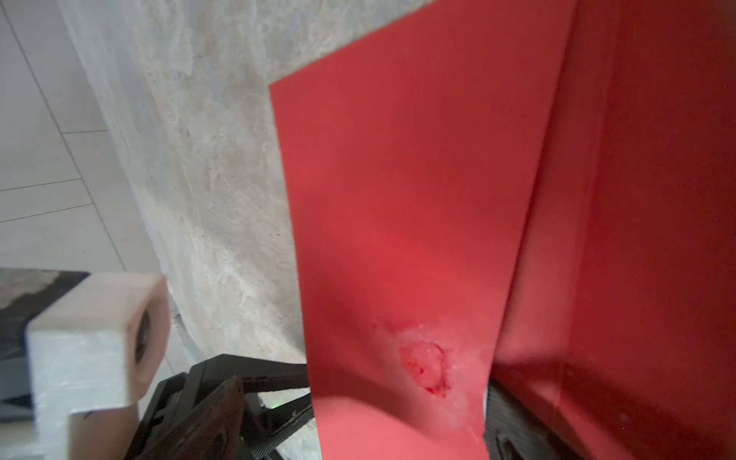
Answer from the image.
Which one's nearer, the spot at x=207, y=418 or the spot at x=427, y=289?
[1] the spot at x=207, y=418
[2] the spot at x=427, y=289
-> [1]
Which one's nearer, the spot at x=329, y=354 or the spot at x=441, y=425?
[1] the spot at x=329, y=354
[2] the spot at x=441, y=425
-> [2]
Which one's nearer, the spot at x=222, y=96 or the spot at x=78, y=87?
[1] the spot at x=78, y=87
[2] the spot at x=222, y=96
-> [2]
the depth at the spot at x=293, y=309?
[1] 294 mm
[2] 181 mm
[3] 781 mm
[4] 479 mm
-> [2]
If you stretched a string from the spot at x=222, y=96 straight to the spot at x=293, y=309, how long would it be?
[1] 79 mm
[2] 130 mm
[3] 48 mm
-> [2]
